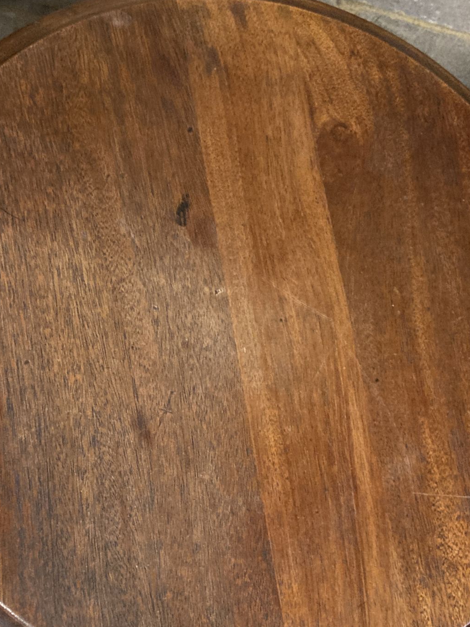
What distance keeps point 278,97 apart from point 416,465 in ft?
1.48

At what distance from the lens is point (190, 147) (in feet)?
2.92

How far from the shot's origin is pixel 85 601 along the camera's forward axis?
725 millimetres

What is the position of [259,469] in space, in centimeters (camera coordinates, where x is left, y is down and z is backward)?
(-3, 16, -81)

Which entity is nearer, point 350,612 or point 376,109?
point 350,612

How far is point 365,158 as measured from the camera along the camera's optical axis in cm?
94

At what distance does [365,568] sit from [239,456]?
174 millimetres

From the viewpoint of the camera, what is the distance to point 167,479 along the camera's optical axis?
78 centimetres

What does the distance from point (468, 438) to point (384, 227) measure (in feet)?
0.85

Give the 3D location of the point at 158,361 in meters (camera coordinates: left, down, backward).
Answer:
(0.08, 0.05, -0.81)

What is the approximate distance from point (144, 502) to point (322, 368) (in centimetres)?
25

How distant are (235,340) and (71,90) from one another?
1.07 ft

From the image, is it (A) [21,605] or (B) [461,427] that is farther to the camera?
(B) [461,427]

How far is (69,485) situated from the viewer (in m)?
0.75

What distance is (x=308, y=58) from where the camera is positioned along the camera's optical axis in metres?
0.96

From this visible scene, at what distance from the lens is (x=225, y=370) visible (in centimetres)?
83

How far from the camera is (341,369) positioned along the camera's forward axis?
34.1 inches

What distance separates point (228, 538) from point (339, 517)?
0.12 metres

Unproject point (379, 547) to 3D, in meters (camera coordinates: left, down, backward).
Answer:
(-0.15, 0.25, -0.81)

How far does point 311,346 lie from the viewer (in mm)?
867

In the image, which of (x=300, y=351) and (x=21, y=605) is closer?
(x=21, y=605)
